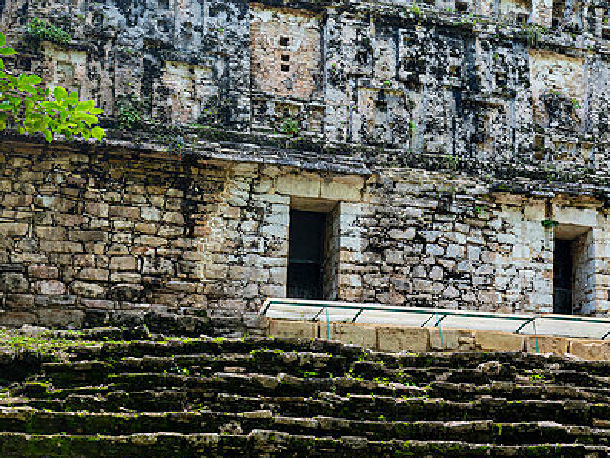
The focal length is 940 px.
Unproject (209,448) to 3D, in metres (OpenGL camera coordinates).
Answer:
(-0.69, -1.67, -7.37)

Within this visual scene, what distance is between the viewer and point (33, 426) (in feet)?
24.0

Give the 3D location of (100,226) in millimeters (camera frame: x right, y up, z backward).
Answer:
(-2439, 17, -12395)

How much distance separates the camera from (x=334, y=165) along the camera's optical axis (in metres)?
12.9

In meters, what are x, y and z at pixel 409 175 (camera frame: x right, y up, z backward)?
(1.49, 0.75, -13.22)

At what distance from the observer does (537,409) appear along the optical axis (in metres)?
8.73

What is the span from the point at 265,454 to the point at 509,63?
29.1 ft

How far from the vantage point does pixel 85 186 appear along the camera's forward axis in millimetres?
12482

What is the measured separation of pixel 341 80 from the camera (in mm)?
13824

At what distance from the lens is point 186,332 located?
403 inches

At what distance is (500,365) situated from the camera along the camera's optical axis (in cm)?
962

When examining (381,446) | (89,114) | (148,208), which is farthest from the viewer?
(148,208)

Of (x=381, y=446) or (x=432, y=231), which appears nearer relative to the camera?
(x=381, y=446)

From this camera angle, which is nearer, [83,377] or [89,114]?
[89,114]

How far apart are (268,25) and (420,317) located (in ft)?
17.6

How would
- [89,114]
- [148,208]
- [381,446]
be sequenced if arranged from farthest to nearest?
[148,208] > [381,446] > [89,114]

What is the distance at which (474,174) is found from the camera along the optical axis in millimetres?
13443

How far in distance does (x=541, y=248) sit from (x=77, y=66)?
676 centimetres

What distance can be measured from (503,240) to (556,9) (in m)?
4.62

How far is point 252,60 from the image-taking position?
1380 cm

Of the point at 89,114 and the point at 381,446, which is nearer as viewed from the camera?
the point at 89,114

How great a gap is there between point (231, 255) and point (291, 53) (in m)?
3.27

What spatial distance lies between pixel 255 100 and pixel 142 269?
115 inches
